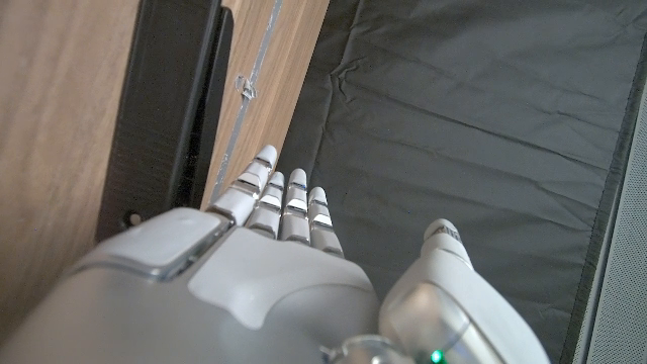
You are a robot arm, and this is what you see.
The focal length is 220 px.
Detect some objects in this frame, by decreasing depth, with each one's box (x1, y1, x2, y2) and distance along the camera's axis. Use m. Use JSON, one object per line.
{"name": "black fabric sheet", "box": [279, 0, 647, 361], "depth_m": 0.584}
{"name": "wooden panel", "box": [203, 0, 329, 206], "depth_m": 0.376}
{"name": "black plastic bracket", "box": [96, 0, 234, 241], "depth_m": 0.130}

